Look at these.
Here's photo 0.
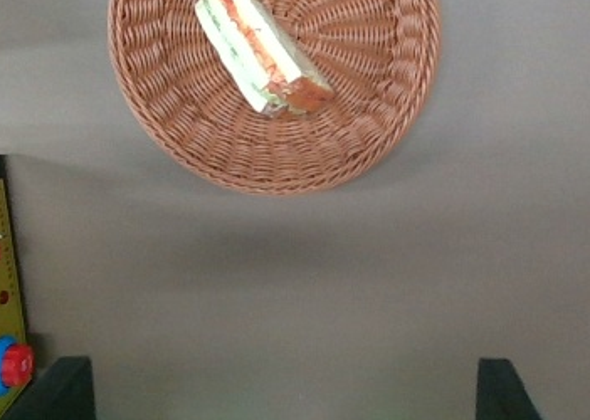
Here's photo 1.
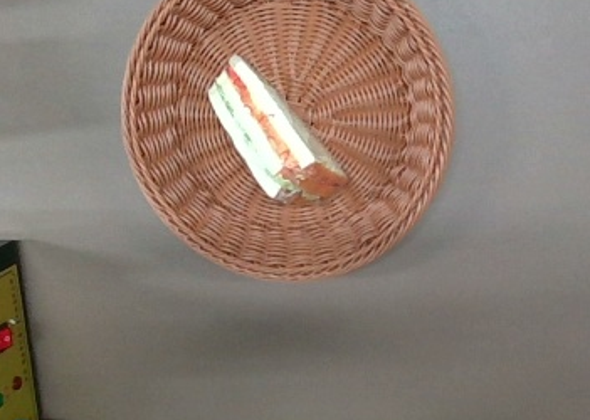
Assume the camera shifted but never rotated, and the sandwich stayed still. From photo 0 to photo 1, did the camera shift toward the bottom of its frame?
no
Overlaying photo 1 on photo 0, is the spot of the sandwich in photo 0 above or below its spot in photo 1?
above
